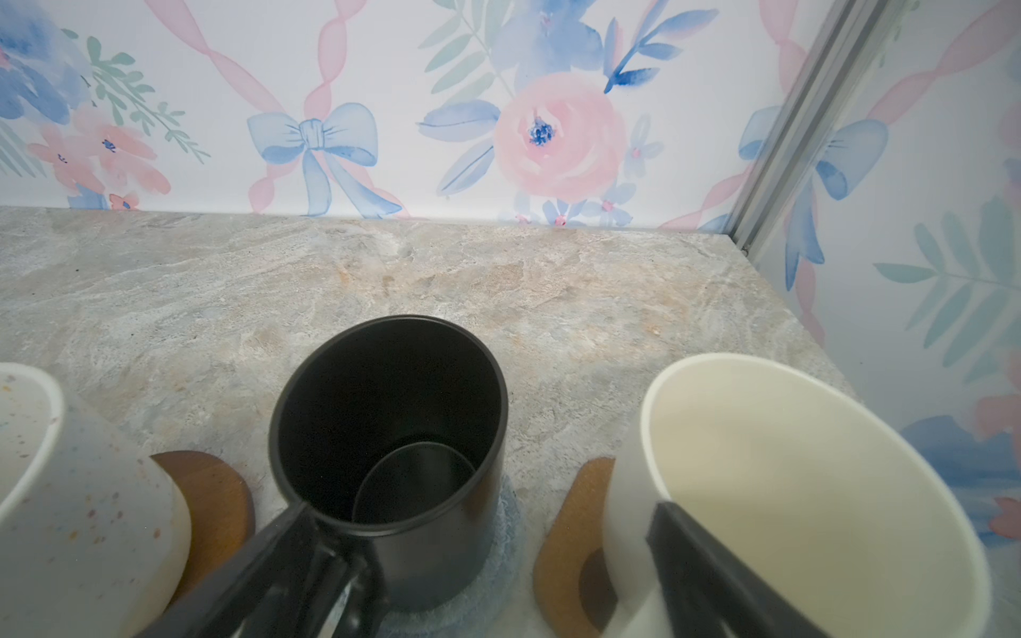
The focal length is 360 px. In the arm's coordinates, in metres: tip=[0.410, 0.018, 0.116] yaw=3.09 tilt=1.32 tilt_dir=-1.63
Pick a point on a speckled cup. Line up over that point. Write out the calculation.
Speckled cup: pixel (93, 510)
Spot straight below the gripper: (474, 619)
Offset right in the picture ≈ -0.131 m
Offset up in the picture ≈ 0.015 m
Picture right, in the arm's axes = (cos(yaw), sin(yaw)) = (cos(3.09), sin(3.09)) = (-0.999, 0.052)
Picture up, in the arm's axes = (-sin(yaw), cos(yaw)) = (-0.052, -0.999)
Move = offset right · picture right + offset up · picture up = -0.131 · (-0.999, 0.052) + 0.015 · (-0.052, -0.999) = (0.130, -0.022) m
Target = tip + move = (0.410, 0.018) + (0.130, -0.022) = (0.540, -0.004) m
Distance to move = √(0.130² + (-0.022)²) = 0.132 m
Lined up before the move (within 0.02 m)? 0.132 ≥ 0.02, so no
